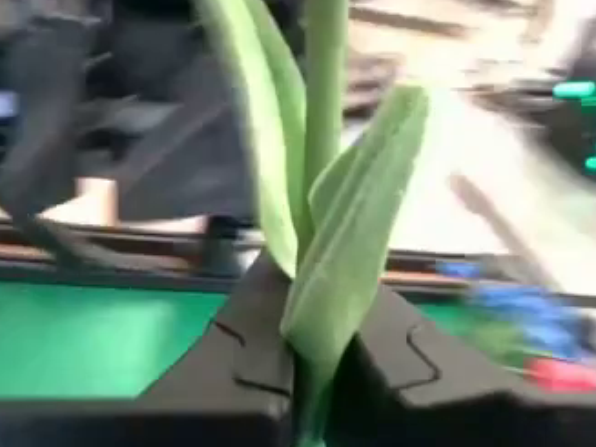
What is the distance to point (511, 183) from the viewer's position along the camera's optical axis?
3238 millimetres

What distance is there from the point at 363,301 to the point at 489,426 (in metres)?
0.036

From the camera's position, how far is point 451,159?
327.3 cm

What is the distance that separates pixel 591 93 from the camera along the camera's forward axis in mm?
3708

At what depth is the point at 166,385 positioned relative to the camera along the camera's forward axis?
62 mm

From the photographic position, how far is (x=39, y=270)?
549 millimetres

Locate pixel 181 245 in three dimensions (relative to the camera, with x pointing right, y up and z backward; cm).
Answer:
(-12.2, -2.2, -61.0)

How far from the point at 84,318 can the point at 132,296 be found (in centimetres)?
5.5

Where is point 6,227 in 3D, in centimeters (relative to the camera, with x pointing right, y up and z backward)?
(-28.9, -0.4, -56.0)

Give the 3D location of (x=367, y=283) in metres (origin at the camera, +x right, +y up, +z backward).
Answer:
(0.009, -0.008, -0.080)

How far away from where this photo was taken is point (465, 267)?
72.1cm

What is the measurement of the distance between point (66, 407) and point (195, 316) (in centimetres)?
55.7

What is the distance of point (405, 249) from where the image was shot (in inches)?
29.30

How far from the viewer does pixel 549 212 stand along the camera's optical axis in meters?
3.075

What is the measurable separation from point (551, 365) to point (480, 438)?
64.0 cm

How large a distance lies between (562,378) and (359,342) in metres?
0.616

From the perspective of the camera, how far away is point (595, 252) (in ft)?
9.415
